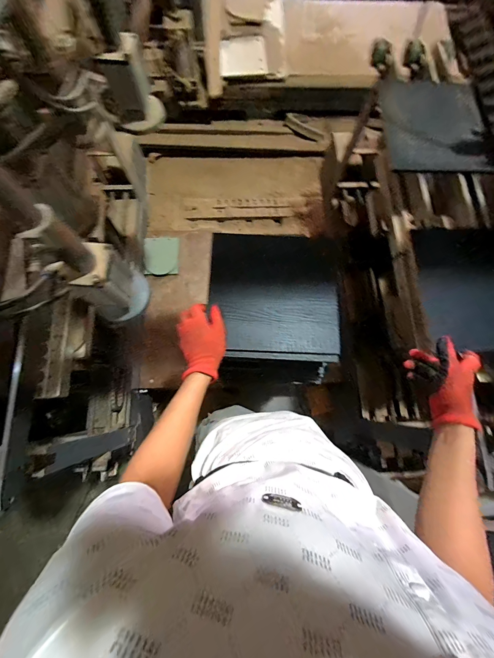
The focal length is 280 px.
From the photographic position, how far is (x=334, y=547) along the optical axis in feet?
0.65

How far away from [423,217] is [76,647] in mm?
828

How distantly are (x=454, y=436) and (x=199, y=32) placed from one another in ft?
6.12

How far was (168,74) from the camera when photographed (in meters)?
1.39

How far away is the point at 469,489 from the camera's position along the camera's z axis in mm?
403

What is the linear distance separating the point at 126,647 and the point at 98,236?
0.90 m

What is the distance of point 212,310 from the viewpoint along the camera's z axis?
1.914 ft

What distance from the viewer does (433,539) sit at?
0.39 meters

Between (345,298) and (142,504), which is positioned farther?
(345,298)

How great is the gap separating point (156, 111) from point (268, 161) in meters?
1.36

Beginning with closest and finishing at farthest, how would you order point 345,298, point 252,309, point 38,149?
point 38,149
point 252,309
point 345,298

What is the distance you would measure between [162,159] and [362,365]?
163.8 centimetres

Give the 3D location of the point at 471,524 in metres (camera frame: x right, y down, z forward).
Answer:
(0.308, 0.269, 0.386)

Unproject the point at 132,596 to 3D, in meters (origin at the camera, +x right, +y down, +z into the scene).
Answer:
(-0.056, 0.132, 0.138)

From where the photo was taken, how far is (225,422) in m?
0.55

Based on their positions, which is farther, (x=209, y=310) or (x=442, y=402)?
(x=209, y=310)

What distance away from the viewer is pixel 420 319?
28.40 inches

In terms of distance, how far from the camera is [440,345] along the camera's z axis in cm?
50.4

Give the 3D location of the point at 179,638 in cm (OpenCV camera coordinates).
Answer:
(-3.1, 14.1, 12.8)

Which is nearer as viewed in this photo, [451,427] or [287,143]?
[451,427]

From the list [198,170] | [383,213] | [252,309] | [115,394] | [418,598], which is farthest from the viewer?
[198,170]

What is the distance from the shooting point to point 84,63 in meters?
0.50

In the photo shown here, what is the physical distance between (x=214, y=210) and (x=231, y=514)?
61.36 inches
